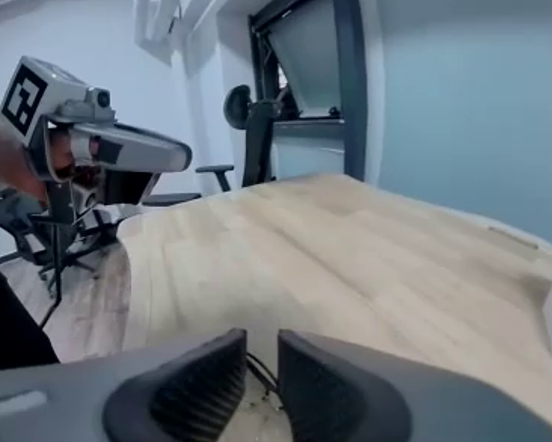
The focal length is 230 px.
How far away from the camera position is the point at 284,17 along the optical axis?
1247 millimetres

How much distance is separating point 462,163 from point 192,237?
1007 millimetres

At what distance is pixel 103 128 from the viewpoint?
0.516 feet

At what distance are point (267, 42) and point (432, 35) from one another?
4.426 feet

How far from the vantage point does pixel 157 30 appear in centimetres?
168.1

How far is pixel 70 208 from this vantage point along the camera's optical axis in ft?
0.563

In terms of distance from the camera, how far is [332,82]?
4.581ft

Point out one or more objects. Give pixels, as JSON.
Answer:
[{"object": "glasses", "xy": [267, 432]}]

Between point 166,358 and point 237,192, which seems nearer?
point 166,358

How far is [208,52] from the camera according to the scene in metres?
1.640

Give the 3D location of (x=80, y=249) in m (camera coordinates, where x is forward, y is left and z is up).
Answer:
(1.768, 1.894, -0.291)

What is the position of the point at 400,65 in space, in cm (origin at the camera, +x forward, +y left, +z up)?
(83.6, -56.5, 68.5)

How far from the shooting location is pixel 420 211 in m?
0.531

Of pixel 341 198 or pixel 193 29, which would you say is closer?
pixel 341 198

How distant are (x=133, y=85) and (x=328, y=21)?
204.4cm

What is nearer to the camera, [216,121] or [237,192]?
[237,192]

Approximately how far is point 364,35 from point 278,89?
1.023 m

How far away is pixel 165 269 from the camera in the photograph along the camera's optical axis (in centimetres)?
38.2
